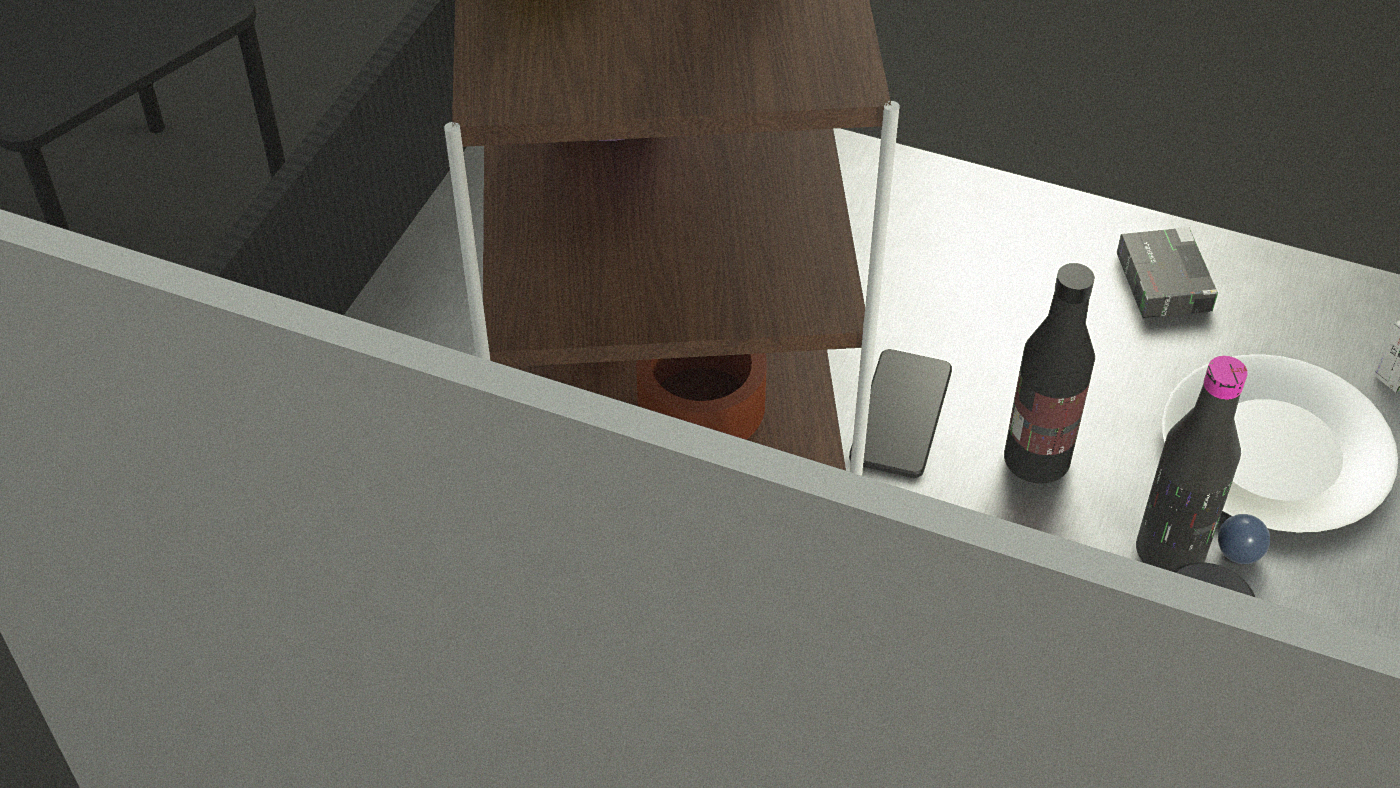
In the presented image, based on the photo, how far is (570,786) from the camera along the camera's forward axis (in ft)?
4.076

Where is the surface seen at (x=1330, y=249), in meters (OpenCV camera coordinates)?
(1.048, -0.240, 3.092)

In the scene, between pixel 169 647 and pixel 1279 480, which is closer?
pixel 169 647

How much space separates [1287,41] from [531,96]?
269.0cm

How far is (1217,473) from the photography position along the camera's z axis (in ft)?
4.851

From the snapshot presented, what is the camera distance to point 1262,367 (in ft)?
5.648

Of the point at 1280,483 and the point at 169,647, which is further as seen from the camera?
the point at 1280,483

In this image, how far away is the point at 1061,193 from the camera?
6.223 ft

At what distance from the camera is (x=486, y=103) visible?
1.082 metres

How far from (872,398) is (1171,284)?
318mm

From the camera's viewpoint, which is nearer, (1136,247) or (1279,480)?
(1279,480)

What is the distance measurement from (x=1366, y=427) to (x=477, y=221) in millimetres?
871

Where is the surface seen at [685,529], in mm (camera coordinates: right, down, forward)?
(-8, 71, 973)

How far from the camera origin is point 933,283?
1813 mm

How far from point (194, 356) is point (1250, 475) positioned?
98.9 cm

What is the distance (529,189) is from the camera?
1316mm

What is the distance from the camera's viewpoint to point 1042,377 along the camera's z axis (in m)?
1.551
